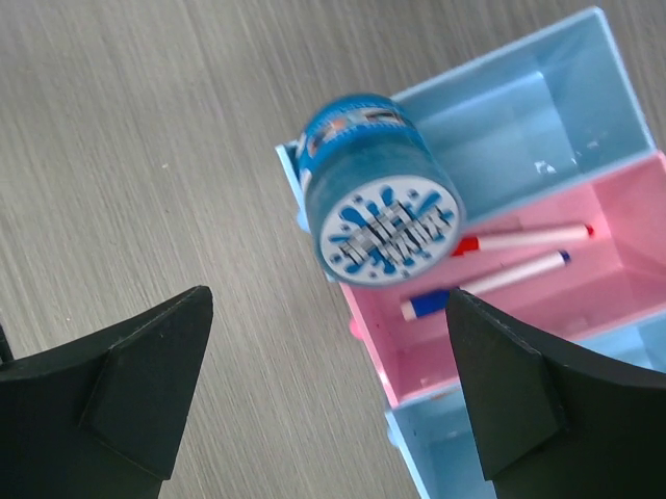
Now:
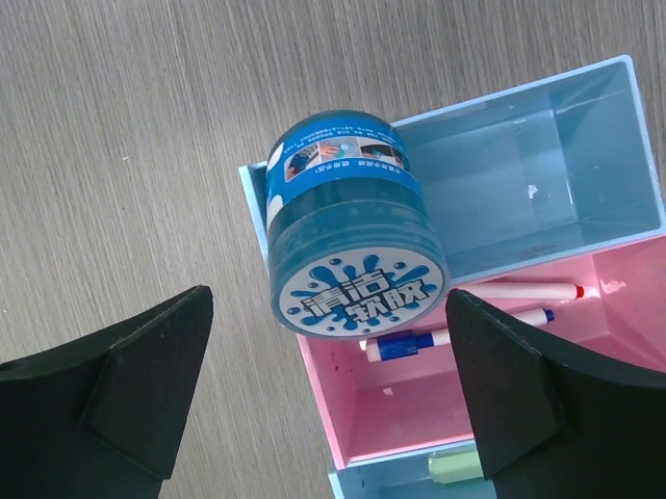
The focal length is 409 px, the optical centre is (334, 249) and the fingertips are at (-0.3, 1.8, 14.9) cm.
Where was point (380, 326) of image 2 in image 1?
[416, 267]
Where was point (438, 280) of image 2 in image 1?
[453, 206]
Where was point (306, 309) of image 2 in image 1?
[345, 255]
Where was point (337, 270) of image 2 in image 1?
[361, 208]
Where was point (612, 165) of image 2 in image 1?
[600, 107]
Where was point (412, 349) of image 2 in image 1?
[442, 304]
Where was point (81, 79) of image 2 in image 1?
[120, 101]
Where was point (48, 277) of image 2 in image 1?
[104, 283]
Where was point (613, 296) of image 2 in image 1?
[621, 230]
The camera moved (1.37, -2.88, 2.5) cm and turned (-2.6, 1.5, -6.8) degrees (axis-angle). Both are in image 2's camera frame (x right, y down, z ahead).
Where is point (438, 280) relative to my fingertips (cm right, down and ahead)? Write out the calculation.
In image 1: (453, 206)
Lens distortion: small
With the camera's turn undone = (453, 206) rotated by (2.6, -1.5, 6.8) degrees = (447, 201)
Shift in y = 201 − 280 = -79 px
Pixels from centre = 201 − 249 = -48 px
Depth = (focal length × move down − pixels from centre × move ahead) ÷ shift = (409 × (-2.88) − (-48) × 2.5) ÷ (-79) = (-1177.92 − (-120)) ÷ (-79) = -1057.92 ÷ (-79) = 13.4 cm
Right of the camera = (x − centre x) × depth ÷ focal length = (438 − 334) × 13.4 ÷ 409 = 3.4 cm
Down from the camera = (y − centre y) × depth ÷ focal length = (280 − 249) × 13.4 ÷ 409 = 1.0 cm
Offset = (right, down, depth) − fingertips = (3.4, 1.0, 13.4) − (-0.3, 1.8, 14.9) = (3.7, -0.8, -1.5) cm
Between the fingers? maybe
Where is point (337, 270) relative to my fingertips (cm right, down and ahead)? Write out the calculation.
In image 1: (361, 208)
Lens distortion: small
With the camera's turn undone = (361, 208) rotated by (2.6, -1.5, 6.8) degrees = (356, 192)
Shift in y = 192 − 270 = -78 px
Pixels from centre = 192 − 249 = -57 px
Depth = (focal length × move down − pixels from centre × move ahead) ÷ shift = (409 × (-2.88) − (-57) × 2.5) ÷ (-78) = (-1177.92 − (-142.5)) ÷ (-78) = -1035.42 ÷ (-78) = 13.3 cm
Right of the camera = (x − centre x) × depth ÷ focal length = (337 − 334) × 13.3 ÷ 409 = 0.1 cm
Down from the camera = (y − centre y) × depth ÷ focal length = (270 − 249) × 13.3 ÷ 409 = 0.7 cm
Offset = (right, down, depth) − fingertips = (0.1, 0.7, 13.3) − (-0.3, 1.8, 14.9) = (0.4, -1.1, -1.6) cm
Between the fingers? no
